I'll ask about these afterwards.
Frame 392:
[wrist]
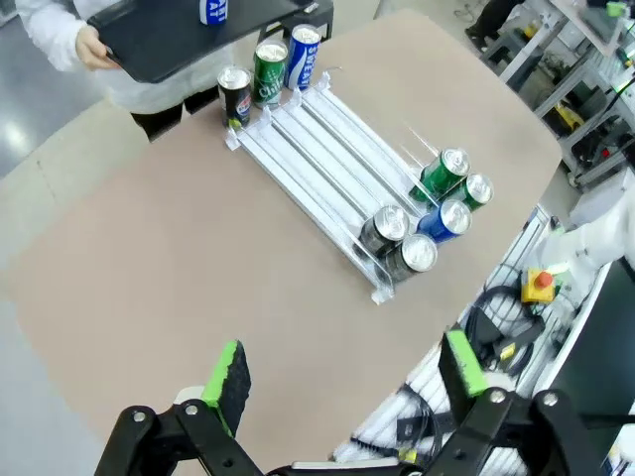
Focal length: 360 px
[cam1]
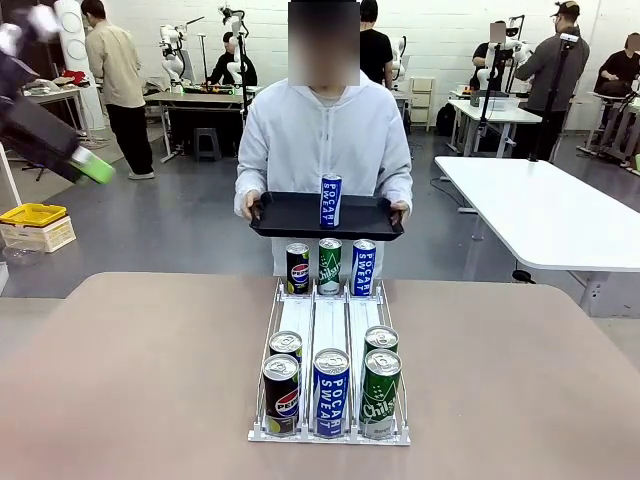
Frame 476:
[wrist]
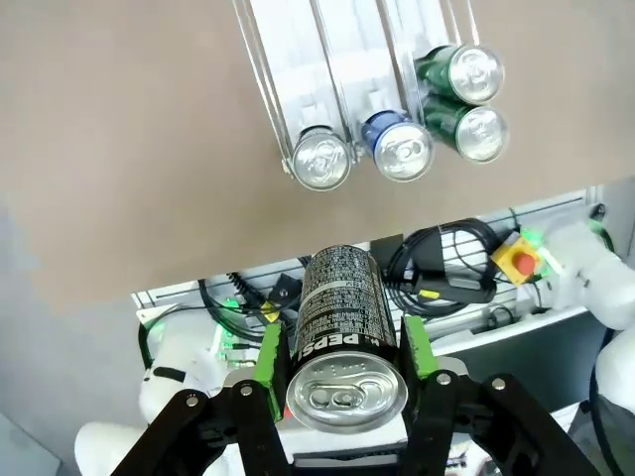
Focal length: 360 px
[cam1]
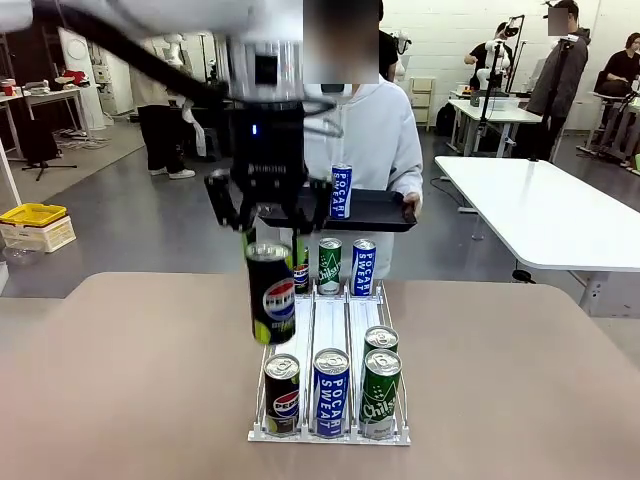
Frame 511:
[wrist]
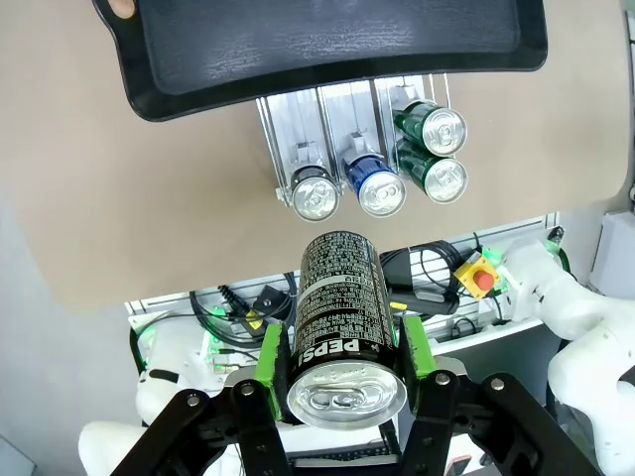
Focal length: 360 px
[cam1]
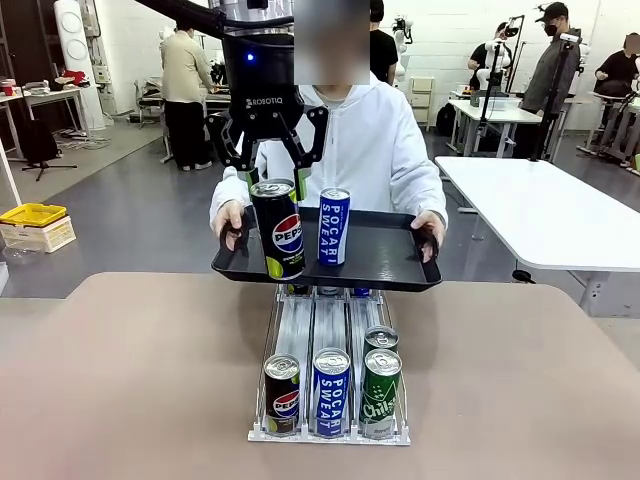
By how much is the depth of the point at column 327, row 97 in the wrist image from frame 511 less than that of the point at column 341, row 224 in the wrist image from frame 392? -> 138 millimeters
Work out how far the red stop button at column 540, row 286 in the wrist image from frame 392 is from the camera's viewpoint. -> 722 millimeters
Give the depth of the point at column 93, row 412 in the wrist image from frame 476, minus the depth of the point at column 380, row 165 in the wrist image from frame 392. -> 1260 millimeters
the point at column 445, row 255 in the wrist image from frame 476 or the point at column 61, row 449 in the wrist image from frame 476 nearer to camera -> the point at column 445, row 255 in the wrist image from frame 476
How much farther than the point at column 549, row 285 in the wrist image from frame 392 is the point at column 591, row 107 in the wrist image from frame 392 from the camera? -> 1002 millimeters
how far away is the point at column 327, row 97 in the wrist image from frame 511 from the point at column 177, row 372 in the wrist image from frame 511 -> 554 millimeters
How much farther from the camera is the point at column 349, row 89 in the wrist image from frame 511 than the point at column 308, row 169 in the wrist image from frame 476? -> 134 millimeters
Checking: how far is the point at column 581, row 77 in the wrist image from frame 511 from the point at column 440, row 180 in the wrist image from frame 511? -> 395 millimeters
